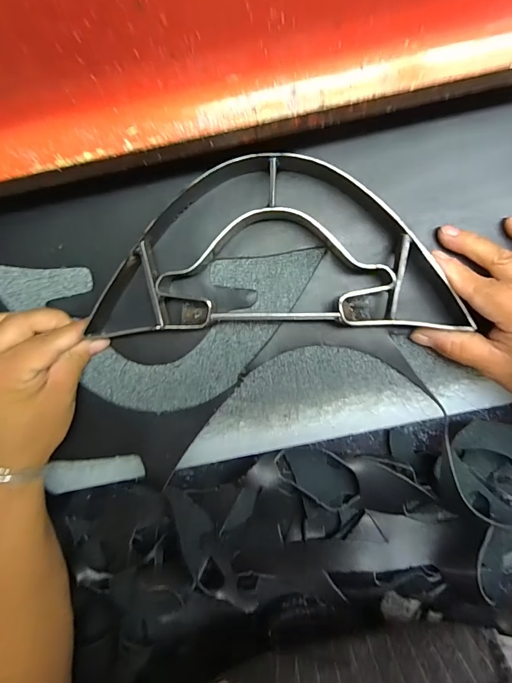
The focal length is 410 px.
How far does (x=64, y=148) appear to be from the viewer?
25.0 centimetres

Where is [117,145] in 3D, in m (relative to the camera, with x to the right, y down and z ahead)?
(-0.085, -0.120, 0.250)

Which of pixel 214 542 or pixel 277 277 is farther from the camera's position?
pixel 214 542

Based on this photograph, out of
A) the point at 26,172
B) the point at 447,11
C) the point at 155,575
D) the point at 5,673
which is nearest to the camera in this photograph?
the point at 447,11

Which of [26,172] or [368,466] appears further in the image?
[368,466]

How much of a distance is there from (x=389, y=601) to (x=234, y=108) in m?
0.397

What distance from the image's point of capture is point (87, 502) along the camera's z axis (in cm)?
37.1

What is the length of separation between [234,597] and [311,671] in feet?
0.323

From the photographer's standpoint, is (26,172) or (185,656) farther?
(185,656)

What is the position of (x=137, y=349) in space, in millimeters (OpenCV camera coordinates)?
(-94, 6, 328)

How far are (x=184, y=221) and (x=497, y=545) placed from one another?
1.185ft

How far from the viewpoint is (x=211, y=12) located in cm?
18.4

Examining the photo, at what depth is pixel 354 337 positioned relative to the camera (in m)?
0.317

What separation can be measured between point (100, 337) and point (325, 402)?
0.183 meters

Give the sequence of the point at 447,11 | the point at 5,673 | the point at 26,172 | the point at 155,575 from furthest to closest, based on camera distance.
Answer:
the point at 155,575
the point at 5,673
the point at 26,172
the point at 447,11

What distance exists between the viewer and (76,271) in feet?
1.066

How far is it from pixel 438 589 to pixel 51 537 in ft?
1.004

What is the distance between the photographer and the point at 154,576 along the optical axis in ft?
1.119

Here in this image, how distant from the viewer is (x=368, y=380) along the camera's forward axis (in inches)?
12.59

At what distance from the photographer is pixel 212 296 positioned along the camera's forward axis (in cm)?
31.8

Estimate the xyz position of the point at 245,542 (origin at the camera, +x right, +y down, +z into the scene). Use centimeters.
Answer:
(-0.9, 18.5, 38.0)

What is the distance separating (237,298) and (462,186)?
0.190 metres

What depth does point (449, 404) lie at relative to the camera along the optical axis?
0.319 m
